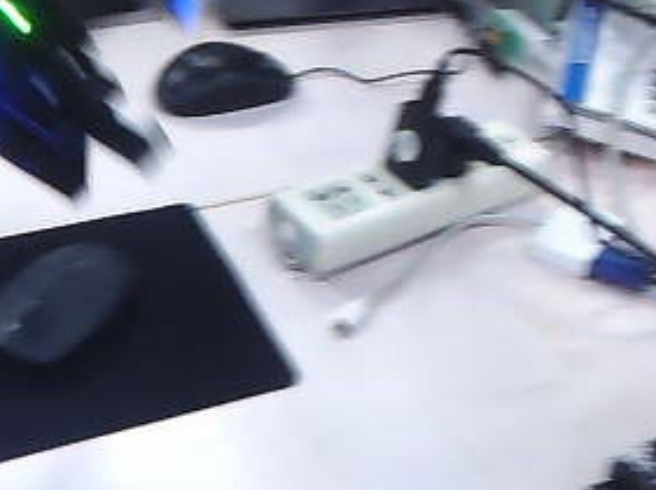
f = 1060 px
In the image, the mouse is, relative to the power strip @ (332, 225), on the left.
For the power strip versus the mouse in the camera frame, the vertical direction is down.
